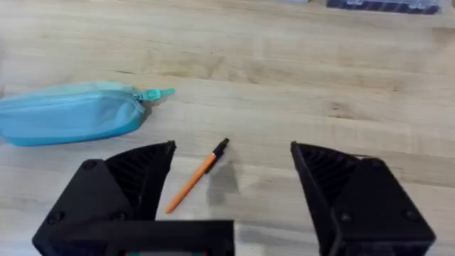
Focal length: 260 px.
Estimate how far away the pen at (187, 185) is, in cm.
39.5
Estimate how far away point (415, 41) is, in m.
0.446
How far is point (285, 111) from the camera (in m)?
0.427
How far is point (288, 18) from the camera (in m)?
0.469
